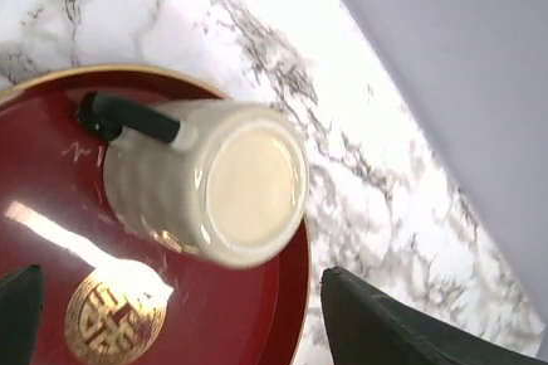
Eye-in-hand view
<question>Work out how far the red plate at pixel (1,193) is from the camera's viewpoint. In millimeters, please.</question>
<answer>~259 mm</answer>
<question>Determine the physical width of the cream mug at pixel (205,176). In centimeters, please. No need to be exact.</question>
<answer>~8 cm</answer>
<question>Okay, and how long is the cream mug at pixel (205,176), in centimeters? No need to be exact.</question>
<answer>~11 cm</answer>
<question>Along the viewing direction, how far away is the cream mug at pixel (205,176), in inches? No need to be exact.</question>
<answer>~9 in</answer>
